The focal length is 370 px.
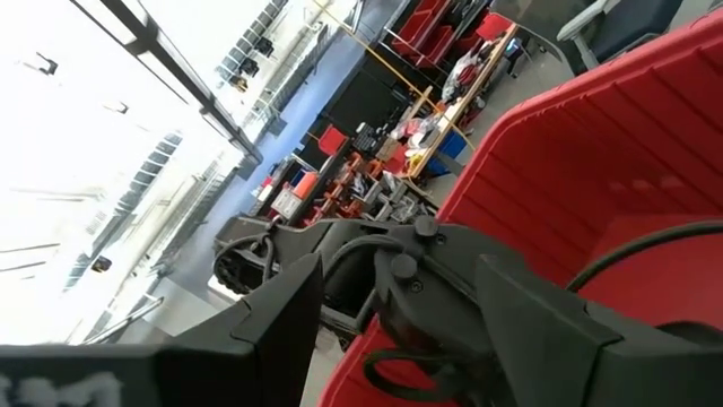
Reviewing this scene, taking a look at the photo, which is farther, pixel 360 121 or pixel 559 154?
pixel 360 121

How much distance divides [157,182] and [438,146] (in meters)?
3.370

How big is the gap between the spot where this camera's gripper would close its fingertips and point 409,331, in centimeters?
7.9

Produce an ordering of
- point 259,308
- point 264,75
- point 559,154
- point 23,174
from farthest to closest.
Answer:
point 264,75
point 23,174
point 559,154
point 259,308

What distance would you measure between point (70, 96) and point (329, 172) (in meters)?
2.116

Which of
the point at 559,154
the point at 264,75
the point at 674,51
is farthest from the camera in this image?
the point at 264,75

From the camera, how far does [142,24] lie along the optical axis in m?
1.742

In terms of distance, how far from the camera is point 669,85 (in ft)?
0.870

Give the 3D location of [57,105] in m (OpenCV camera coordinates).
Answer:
(-2.216, -0.724, 2.637)

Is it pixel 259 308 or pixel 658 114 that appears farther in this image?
pixel 658 114

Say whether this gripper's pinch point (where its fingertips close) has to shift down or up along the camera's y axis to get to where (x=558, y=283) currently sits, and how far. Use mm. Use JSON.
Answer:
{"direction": "down", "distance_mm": 78}

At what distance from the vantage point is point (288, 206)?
218.9cm

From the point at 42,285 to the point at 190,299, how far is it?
164.2 cm

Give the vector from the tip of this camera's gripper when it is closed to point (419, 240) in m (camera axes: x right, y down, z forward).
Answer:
(0.018, -0.001, 0.079)

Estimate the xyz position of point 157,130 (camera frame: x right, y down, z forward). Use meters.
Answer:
(-2.074, -0.758, 3.686)

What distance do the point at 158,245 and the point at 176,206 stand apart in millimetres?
565

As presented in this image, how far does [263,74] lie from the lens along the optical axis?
4763mm

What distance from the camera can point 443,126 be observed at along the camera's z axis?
89.10 inches

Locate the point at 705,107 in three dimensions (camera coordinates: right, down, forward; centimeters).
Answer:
(24.8, -7.1, 26.4)

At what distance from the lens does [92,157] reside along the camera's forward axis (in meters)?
3.275

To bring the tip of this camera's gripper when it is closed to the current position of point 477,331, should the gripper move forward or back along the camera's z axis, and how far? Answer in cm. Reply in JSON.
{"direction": "forward", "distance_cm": 5.2}

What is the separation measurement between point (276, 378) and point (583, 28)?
87.74 inches

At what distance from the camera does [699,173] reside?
1.052 ft

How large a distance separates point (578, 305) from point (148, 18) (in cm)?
220.7

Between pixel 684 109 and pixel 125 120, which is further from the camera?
pixel 125 120

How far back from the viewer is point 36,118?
2562mm

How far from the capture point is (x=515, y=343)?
83 millimetres
